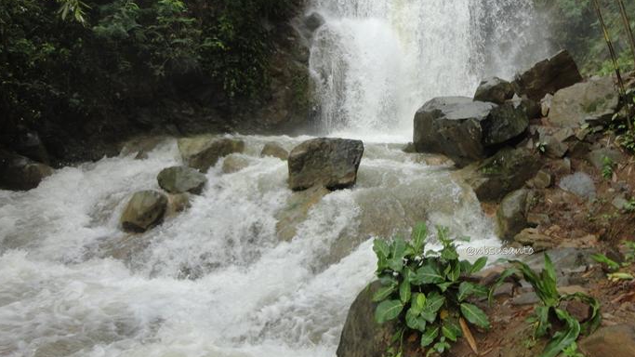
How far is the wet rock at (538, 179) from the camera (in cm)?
610.5
